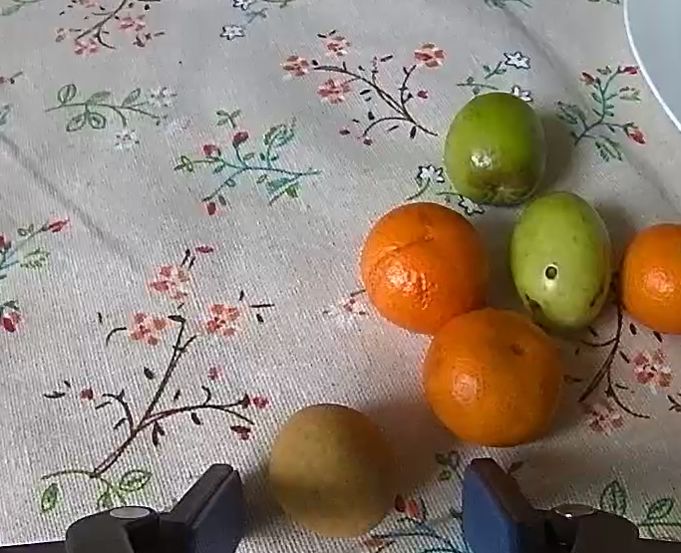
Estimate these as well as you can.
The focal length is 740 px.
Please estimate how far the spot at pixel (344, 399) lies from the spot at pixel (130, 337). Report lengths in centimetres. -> 5.9 centimetres.
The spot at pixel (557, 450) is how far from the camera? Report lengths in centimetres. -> 17.3 centimetres.
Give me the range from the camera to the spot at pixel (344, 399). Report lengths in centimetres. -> 18.1 centimetres.
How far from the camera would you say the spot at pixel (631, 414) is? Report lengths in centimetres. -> 17.8 centimetres.
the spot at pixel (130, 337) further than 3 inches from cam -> Yes.
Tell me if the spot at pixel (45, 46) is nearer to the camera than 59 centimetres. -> Yes.
